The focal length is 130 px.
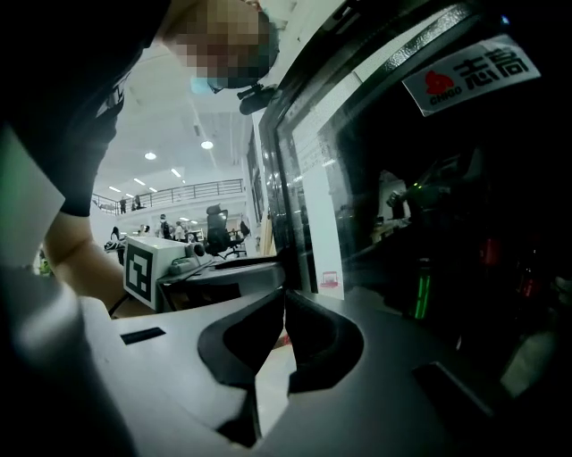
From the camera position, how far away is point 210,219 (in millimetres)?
2135

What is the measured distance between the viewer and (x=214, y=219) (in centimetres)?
212.9

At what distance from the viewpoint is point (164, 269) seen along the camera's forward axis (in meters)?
0.102
